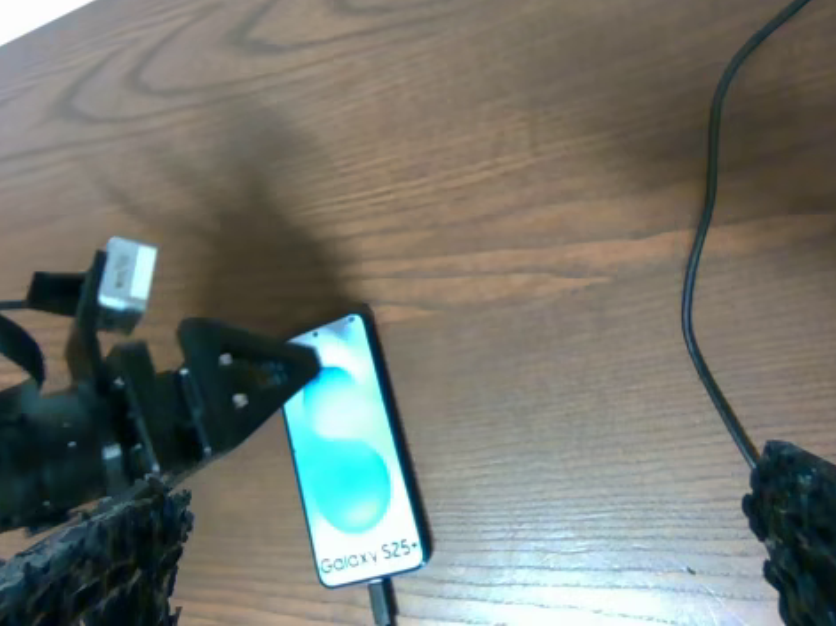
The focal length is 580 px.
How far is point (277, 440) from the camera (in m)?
0.381
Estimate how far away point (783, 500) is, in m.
0.082
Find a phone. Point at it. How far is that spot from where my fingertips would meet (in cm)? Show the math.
Where the fingertips would meet: at (440, 515), depth ≈ 9.5 cm
Phone: at (366, 527), depth ≈ 34.1 cm
Ahead = object depth − fingertip depth = 34.1 − 9.5 = 24.6 cm
Right of the fingertips ≈ -4.5 cm
Down from the fingertips ≈ 9.8 cm
Distance = √(ahead² + right² + down²) = √(24.6² + (-4.5)² + 9.8²) = 26.9 cm
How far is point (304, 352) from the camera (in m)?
0.325
